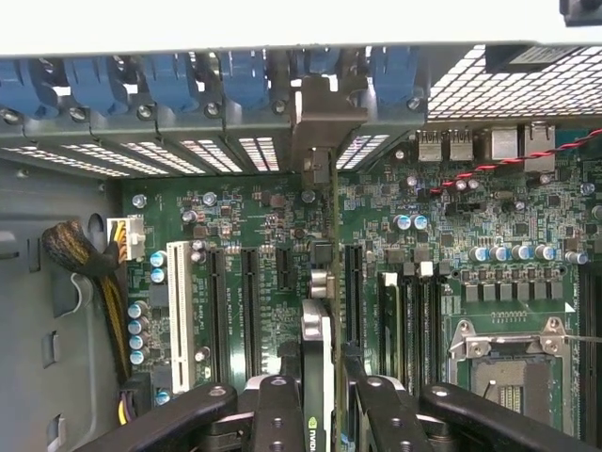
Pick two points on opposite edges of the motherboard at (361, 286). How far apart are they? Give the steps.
Physical size ≈ 27.5 cm
Opposite edges: (128, 279), (578, 293)
Size in the image = √((578 - 128)² + (293 - 279)²) = 450 px
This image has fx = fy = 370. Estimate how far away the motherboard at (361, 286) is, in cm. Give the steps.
Depth = focal length × physical size / size in the image = 370 × 27.5 / 450 = 22.6 cm
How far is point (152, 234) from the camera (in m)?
0.22
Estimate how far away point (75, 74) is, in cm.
9.6
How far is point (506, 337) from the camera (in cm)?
22.2
